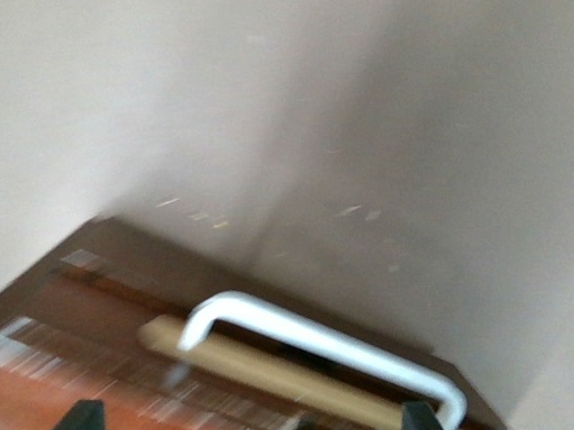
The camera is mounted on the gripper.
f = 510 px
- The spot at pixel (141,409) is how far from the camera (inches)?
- Looking through the camera, the spot at pixel (141,409) is about 8.1 in away.
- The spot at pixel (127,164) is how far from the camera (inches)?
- Looking through the camera, the spot at pixel (127,164) is about 15.3 in away.
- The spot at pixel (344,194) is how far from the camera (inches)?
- Looking through the camera, the spot at pixel (344,194) is about 16.2 in away.
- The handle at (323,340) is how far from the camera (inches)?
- Looking through the camera, the handle at (323,340) is about 10.2 in away.
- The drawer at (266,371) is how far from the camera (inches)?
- Looking through the camera, the drawer at (266,371) is about 9.9 in away.
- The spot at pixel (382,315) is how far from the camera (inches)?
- Looking through the camera, the spot at pixel (382,315) is about 17.3 in away.
